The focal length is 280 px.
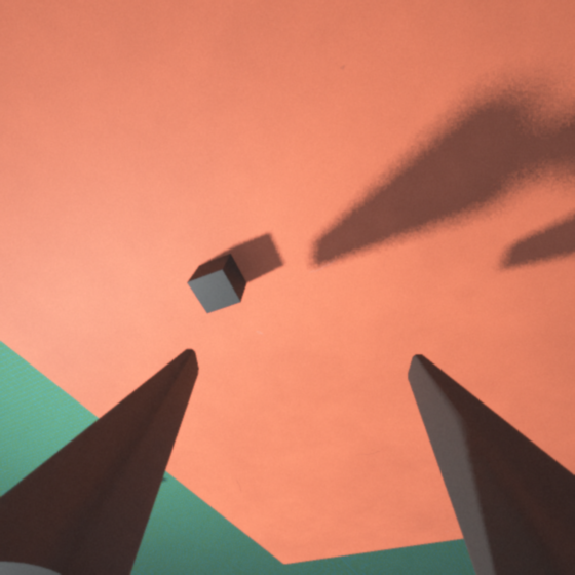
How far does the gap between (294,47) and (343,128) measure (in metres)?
0.034

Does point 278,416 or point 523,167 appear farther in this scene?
point 278,416

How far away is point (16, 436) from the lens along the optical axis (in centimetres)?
146.6

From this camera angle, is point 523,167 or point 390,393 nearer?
point 523,167

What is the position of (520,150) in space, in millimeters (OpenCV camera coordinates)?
(99, -58, 121)

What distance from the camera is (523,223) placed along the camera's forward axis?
0.136 metres

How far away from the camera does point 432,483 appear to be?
255mm

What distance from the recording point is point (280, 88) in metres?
0.113

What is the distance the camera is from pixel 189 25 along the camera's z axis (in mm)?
104

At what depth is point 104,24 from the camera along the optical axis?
105 mm

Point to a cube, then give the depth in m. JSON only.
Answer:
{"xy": [218, 283], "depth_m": 0.137}

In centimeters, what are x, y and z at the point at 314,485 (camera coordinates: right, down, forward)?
(2.5, 18.4, 26.4)

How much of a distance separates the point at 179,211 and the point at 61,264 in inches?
3.06

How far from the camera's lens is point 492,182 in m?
0.128

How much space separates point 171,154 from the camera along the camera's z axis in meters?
0.127

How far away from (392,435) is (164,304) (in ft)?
0.643

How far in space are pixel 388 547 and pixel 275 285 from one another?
36.8cm

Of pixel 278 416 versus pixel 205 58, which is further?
pixel 278 416
